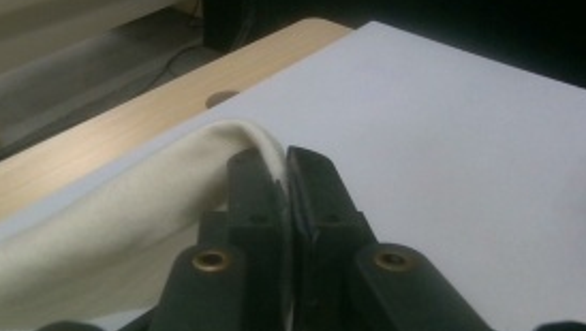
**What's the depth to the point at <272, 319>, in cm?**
Somewhere near 8.2 centimetres.

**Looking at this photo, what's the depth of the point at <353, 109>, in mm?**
The depth is 472 millimetres.

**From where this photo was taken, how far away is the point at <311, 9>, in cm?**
It's about 142.2 centimetres away.

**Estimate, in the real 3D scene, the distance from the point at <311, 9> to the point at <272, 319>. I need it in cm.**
~143.2 centimetres

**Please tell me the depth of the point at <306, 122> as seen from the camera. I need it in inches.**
Looks like 17.8 inches.

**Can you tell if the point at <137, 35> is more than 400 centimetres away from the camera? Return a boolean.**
false

